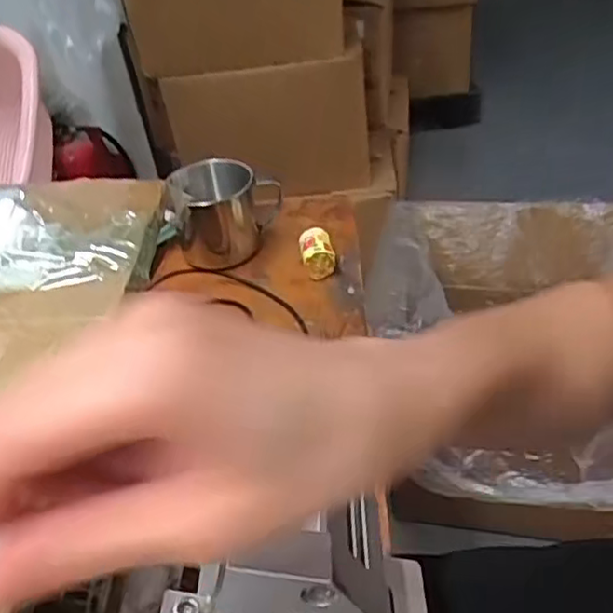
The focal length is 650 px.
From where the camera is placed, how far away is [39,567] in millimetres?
142

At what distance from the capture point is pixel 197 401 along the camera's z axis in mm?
140

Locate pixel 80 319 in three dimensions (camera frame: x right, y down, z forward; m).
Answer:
(-0.095, 0.005, 0.271)

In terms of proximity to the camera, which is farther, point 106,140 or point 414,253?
point 106,140

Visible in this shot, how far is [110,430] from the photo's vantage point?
13.7 centimetres

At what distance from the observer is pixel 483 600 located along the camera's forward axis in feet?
1.58

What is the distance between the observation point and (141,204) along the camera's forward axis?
34.4 cm

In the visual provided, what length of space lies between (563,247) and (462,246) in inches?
6.91

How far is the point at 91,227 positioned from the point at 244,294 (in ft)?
0.66

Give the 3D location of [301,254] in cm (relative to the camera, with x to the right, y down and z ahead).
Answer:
(-0.4, -4.3, 53.3)

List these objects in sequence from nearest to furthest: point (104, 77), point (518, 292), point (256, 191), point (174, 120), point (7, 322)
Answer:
point (7, 322)
point (256, 191)
point (518, 292)
point (174, 120)
point (104, 77)

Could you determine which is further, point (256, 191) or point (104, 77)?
point (104, 77)

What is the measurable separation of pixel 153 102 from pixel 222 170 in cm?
128.2

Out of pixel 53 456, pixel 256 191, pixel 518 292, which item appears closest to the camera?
pixel 53 456

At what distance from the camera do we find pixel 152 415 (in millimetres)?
139

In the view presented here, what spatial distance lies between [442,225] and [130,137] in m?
1.05

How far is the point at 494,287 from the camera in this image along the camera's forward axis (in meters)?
1.19

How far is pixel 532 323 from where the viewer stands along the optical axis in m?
0.29

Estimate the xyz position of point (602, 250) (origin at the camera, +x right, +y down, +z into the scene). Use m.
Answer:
(0.519, -0.099, 1.133)

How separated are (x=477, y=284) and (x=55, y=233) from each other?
3.206ft

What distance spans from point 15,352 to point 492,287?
3.423 ft

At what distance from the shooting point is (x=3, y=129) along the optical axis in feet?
1.96

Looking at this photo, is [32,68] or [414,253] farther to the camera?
[414,253]
